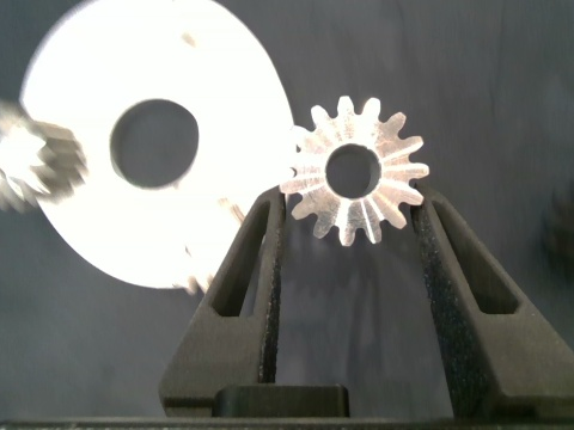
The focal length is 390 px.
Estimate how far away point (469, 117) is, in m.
0.177
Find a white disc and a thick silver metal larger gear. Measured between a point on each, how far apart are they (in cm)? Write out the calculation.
White disc: pixel (129, 53), depth: about 18.6 cm
Thick silver metal larger gear: pixel (352, 129), depth: about 10.7 cm
Gap in the image plane: about 11.3 cm
Depth gap = 18.6 - 10.7 = 7.9 cm
Distance = sqrt(gap in the image plane^2 + depth gap^2) = sqrt(11.3^2 + 7.9^2) = 13.8 cm
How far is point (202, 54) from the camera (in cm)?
18.4
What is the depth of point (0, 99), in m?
0.199
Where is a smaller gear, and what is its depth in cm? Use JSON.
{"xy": [20, 155], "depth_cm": 17.0}
